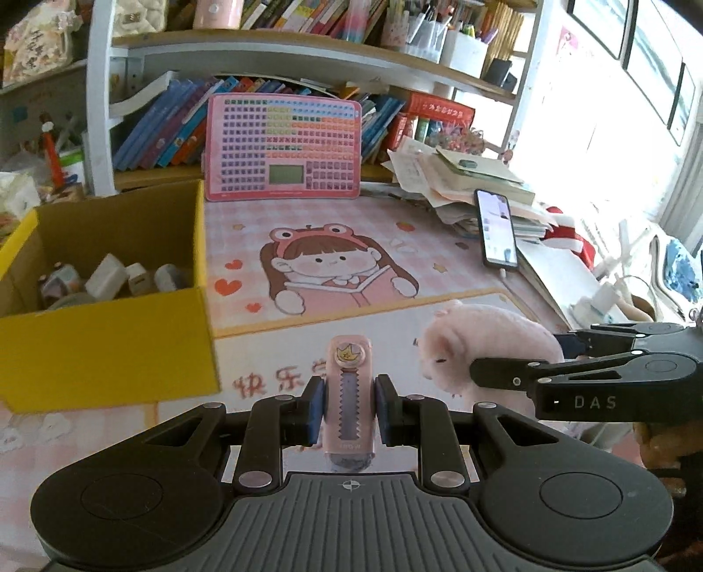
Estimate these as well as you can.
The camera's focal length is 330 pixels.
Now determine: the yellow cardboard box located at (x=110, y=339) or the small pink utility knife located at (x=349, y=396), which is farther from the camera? yellow cardboard box
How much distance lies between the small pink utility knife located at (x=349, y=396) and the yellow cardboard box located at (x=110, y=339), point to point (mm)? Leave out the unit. 177
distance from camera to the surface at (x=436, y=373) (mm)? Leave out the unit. 208
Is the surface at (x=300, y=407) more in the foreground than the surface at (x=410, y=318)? yes
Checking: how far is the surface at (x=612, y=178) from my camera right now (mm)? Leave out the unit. 1279
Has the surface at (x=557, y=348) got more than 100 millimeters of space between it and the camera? yes
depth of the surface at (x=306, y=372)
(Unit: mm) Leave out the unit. 306
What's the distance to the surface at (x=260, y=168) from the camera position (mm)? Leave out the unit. 570
